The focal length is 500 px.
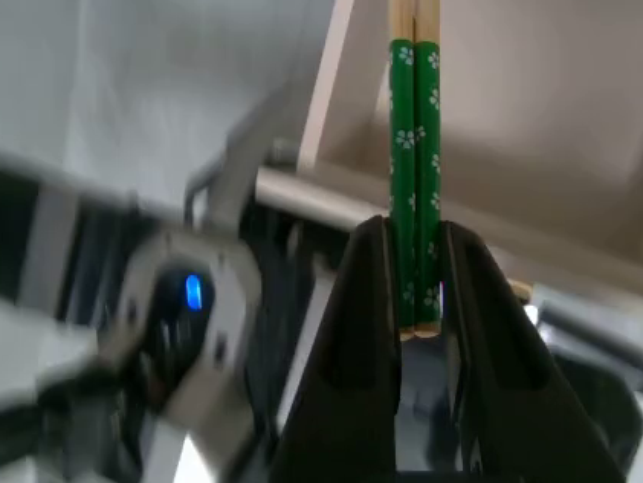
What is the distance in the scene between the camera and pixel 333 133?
52.8 centimetres

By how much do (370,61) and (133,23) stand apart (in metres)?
0.80

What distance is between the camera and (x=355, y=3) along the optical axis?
47.5 centimetres

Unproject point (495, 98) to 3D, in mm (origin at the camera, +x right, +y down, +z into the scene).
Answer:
(197, -162, 548)

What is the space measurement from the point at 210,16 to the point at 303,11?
21.3 cm

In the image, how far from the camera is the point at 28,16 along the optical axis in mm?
1121

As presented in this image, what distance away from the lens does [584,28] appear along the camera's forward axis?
50.5 cm

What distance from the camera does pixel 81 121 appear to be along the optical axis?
1.27 m

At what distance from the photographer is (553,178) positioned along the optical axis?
0.54 m

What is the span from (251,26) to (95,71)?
1.379ft

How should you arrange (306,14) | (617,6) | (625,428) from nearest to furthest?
(625,428), (617,6), (306,14)

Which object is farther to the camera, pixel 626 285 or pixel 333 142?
pixel 333 142

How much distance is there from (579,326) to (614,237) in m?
0.40

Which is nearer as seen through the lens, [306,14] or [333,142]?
[333,142]

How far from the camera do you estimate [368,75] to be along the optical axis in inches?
22.07

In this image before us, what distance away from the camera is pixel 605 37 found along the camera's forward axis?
1.632 ft

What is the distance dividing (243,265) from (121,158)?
0.98 m

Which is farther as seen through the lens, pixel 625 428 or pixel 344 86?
pixel 344 86

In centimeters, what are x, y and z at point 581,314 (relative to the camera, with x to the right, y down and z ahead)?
(47.3, 13.2, 86.0)

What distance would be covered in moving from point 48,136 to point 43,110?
0.209 feet

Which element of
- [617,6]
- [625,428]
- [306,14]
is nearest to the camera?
[625,428]

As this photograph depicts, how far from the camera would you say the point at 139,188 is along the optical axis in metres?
1.24

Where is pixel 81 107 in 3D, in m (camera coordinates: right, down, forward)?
(-0.562, -0.317, 1.257)
